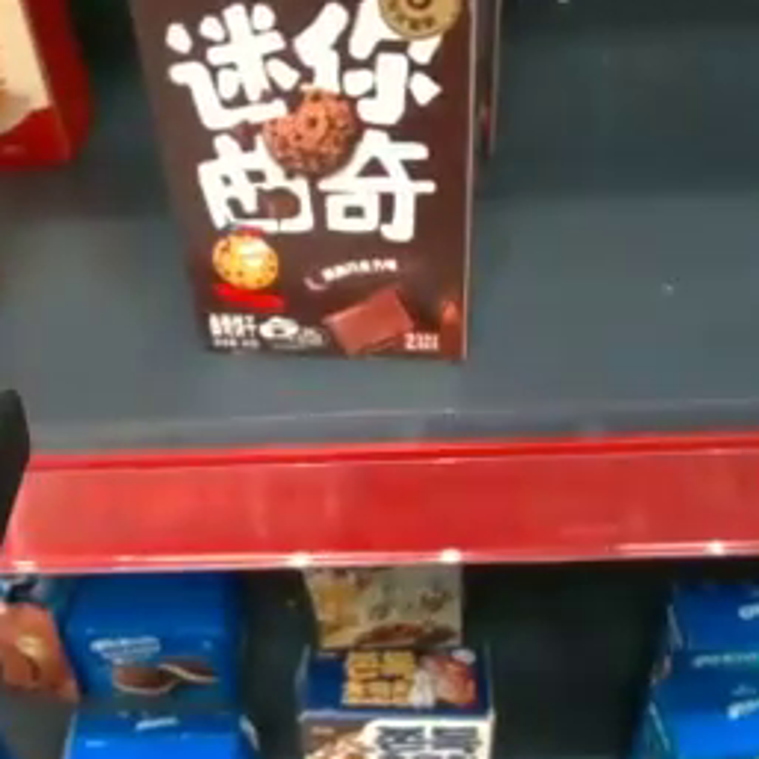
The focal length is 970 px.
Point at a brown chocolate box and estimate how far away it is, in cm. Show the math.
Position in the image: (308, 51)
Edge pixels: (163, 153), (474, 153)
Span in the image = 474 − 163 = 311 px
Real span ≈ 8.4 cm
Distance from the camera = focal length × real span / span in the image = 970 × 8.4 / 311 = 26.2 cm
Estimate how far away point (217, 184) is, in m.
0.269
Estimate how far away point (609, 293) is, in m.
0.330
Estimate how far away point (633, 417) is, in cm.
29.3
